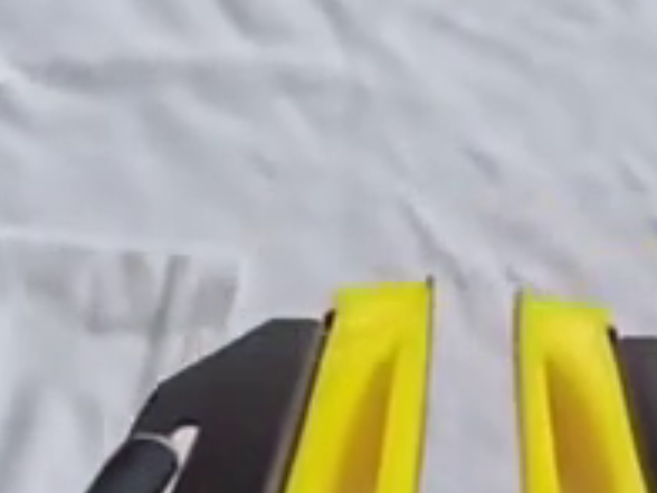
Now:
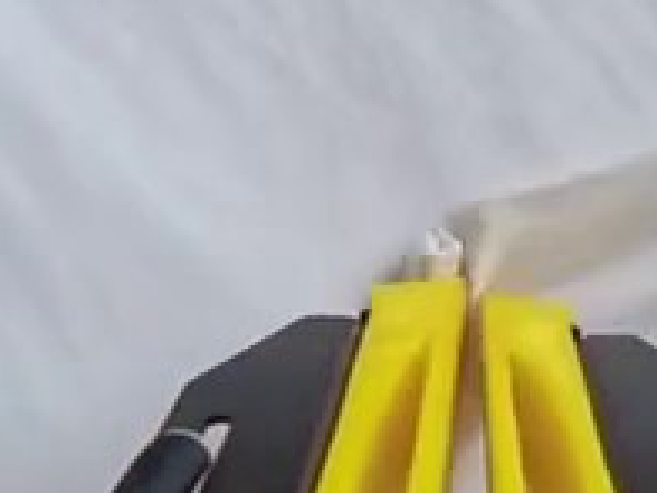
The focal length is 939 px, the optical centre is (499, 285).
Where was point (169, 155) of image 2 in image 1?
out of view
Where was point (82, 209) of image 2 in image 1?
out of view
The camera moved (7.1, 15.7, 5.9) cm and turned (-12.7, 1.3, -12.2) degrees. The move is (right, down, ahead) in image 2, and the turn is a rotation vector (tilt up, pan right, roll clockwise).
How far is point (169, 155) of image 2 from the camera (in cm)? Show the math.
In image 1: out of view, so can't triangulate
Depth by eye ≈ 18.5 cm
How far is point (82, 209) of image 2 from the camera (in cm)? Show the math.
In image 1: out of view, so can't triangulate
Depth by eye ≈ 17.7 cm
